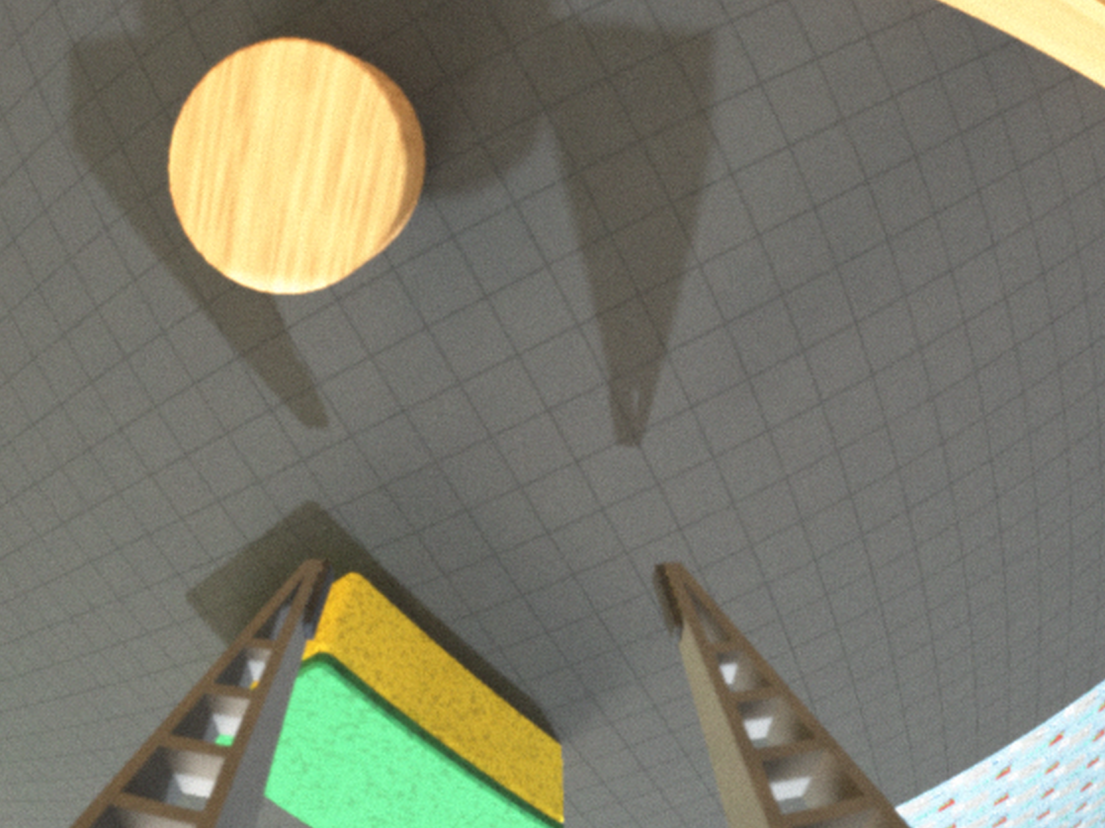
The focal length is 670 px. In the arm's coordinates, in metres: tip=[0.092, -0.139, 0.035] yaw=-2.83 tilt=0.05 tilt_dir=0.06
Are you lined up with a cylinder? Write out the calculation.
Cylinder: pixel (295, 165)
Where the gripper would land: (499, 498)
Offset right in the image ~ -0.039 m
Offset up in the image ~ 0.084 m
Image right, in the arm's axes = (cos(yaw), sin(yaw)) = (cos(-2.83), sin(-2.83)) = (-0.952, -0.307)
Image up, in the arm's axes = (-sin(yaw), cos(yaw)) = (0.307, -0.952)
Move = offset right * image right + offset up * image up = -0.039 * (-0.952, -0.307) + 0.084 * (0.307, -0.952) = (0.063, -0.068) m
New position = tip + move = (0.092, -0.139) + (0.063, -0.068) = (0.155, -0.207) m
Length of the move = sqrt(0.063**2 + (-0.068)**2) = 0.093 m
Lined up (within 0.02 m)? 0.093 >= 0.02, so no
